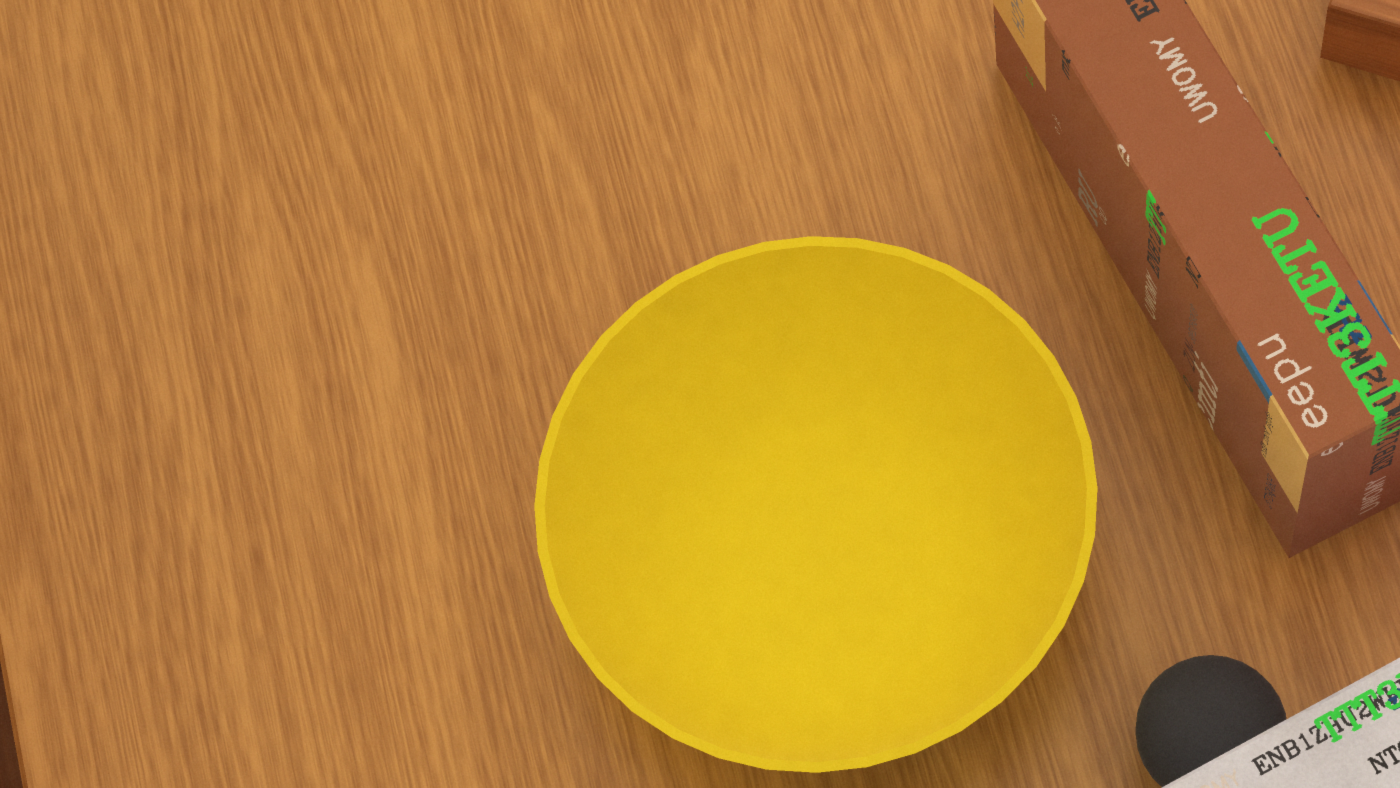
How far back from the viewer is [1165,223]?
3.129 feet

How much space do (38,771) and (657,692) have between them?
0.635ft

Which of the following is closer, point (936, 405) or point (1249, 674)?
point (1249, 674)

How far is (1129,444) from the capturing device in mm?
1028

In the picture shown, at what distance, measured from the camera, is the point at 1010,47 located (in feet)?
3.416

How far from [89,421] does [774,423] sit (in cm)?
21.4

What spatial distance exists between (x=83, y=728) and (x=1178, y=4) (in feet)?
1.275

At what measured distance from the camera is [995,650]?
98.6 centimetres

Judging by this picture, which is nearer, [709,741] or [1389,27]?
[709,741]

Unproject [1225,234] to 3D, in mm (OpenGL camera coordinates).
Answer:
(145, 44, -950)

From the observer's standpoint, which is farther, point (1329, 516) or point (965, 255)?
point (965, 255)

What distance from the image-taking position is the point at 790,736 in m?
0.983

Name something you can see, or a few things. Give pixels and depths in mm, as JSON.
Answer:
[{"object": "bowl", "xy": [815, 504], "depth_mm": 1028}]

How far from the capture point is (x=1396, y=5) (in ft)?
3.372

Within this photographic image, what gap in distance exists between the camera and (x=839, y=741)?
97.8 cm

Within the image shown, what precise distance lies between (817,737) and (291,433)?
196 millimetres

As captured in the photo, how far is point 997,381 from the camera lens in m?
1.010

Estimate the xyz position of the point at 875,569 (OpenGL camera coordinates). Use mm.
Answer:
(52, -52, -1019)
